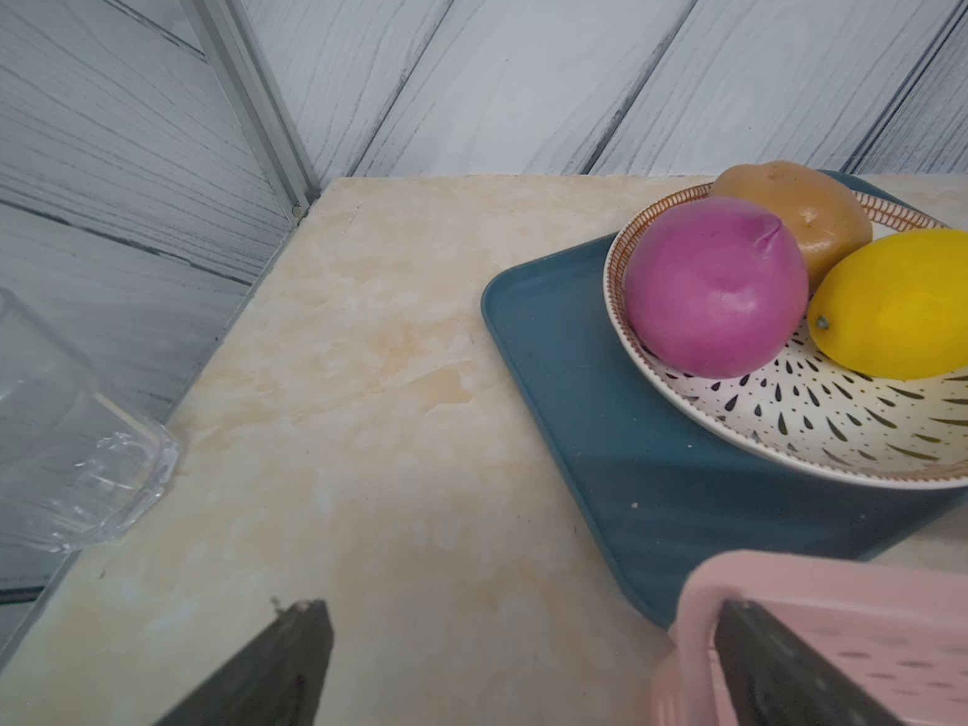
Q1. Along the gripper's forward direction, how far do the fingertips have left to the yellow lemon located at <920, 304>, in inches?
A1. Approximately 4.0 in.

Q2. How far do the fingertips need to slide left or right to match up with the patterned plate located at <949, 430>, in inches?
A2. I'd say 7.7 in right.

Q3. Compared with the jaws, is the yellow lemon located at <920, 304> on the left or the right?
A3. right

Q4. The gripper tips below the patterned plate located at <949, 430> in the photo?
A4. Yes.

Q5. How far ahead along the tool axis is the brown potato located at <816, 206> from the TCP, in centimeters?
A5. Something like 15.6 cm.

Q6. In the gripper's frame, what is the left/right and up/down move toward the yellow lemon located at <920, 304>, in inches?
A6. It's 6.8 in right and 1.2 in up.

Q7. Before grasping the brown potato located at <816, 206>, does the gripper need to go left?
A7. no

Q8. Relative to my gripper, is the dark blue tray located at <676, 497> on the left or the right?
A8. Right, no doubt.

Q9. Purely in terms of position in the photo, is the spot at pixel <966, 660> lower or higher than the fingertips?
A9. In the photo, the spot at pixel <966, 660> appears lower than the fingertips.

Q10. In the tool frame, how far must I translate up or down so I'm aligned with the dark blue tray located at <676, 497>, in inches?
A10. Move 1.8 in down.

